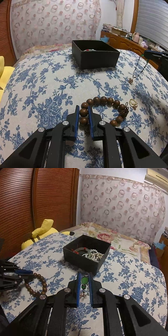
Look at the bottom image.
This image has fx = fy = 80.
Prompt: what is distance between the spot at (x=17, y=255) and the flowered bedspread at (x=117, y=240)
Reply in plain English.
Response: The direct distance between the spot at (x=17, y=255) and the flowered bedspread at (x=117, y=240) works out to 1176 mm.

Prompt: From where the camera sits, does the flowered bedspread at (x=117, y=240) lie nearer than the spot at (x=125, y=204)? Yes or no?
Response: yes

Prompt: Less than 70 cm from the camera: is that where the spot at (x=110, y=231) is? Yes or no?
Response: no

